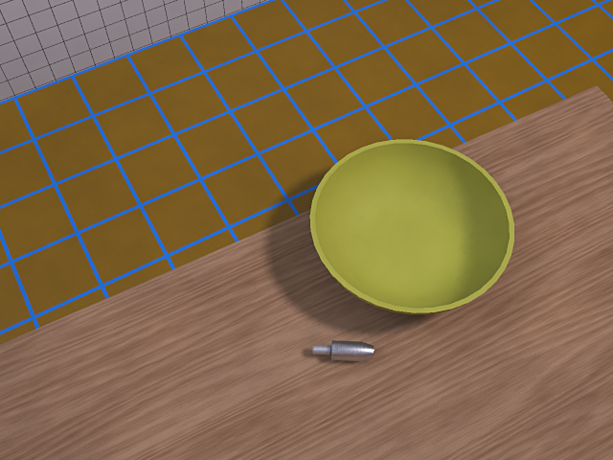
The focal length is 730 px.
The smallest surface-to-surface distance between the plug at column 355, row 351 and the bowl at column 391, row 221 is 22 millimetres.
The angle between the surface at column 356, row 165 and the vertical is 23 deg.
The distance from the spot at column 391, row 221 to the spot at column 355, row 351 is 95 millimetres.
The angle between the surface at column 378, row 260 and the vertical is 90 deg.
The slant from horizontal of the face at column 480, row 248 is 43 deg.
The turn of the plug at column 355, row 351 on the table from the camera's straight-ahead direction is 88 deg.
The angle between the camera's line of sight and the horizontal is 59 deg.
